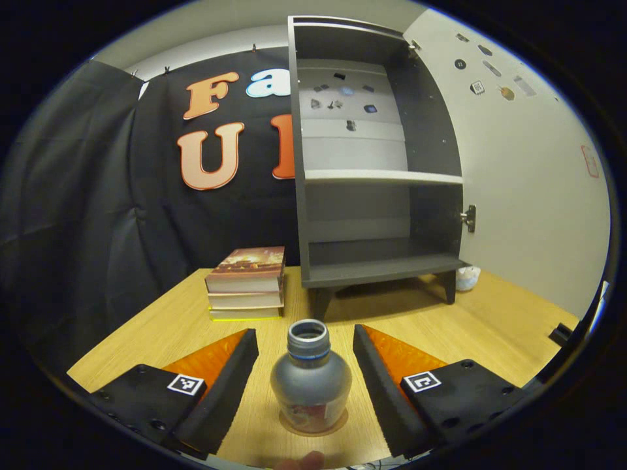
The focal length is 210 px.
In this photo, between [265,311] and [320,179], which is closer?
[320,179]

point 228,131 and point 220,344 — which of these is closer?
point 220,344

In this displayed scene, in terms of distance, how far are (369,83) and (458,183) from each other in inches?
23.04

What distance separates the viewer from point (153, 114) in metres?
0.681

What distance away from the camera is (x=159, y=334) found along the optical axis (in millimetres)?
339

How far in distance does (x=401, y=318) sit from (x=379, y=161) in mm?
546

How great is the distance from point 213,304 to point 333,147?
62.5 cm

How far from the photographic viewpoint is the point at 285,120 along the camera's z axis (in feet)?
2.511

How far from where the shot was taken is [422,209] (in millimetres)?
573

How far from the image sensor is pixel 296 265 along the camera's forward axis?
2.932 feet

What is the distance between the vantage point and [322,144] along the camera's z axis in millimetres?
626

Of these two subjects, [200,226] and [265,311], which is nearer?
[265,311]

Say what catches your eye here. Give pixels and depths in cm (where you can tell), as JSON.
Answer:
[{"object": "round coaster", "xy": [336, 426]}, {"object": "silver bottle", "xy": [310, 385], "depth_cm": 11.2}, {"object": "tall dark cabinet", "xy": [368, 163], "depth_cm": 64.9}, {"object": "wooden worktop", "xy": [460, 326], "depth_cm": 33.2}]

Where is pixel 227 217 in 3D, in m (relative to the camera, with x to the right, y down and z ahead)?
(-0.360, -0.084, 0.835)

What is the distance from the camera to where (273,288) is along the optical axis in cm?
46.6

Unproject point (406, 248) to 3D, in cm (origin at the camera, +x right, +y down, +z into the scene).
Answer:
(24.8, 4.0, 52.5)

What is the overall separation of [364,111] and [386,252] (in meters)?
0.558

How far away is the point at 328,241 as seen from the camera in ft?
2.163
